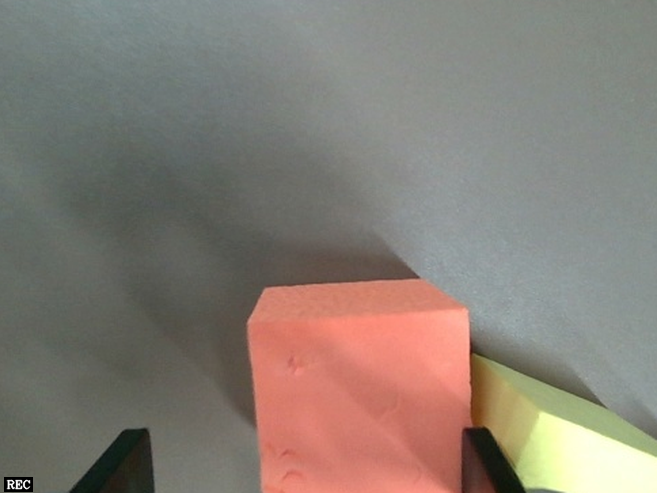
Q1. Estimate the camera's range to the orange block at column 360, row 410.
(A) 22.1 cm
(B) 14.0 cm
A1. (B)

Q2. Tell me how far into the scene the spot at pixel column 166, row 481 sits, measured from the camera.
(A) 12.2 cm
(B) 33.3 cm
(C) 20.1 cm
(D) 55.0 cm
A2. (C)

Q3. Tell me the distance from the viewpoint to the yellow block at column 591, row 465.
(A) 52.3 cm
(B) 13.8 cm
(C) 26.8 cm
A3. (B)

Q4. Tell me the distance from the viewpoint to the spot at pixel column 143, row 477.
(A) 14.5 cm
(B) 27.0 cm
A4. (A)

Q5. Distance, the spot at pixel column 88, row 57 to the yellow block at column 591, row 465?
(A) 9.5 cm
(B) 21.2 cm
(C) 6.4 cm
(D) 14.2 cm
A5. (B)

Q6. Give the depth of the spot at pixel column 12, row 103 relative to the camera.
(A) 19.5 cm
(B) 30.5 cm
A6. (A)

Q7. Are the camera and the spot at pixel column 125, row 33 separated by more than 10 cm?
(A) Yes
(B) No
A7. (A)

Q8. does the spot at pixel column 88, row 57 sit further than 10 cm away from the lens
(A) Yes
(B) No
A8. (A)

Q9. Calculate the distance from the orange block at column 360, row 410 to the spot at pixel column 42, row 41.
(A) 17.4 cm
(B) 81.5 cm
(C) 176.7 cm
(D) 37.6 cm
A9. (A)

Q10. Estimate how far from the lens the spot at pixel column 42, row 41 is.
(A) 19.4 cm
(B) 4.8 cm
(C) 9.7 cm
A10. (A)

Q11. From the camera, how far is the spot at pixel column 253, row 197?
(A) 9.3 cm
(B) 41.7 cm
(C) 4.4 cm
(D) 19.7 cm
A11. (D)

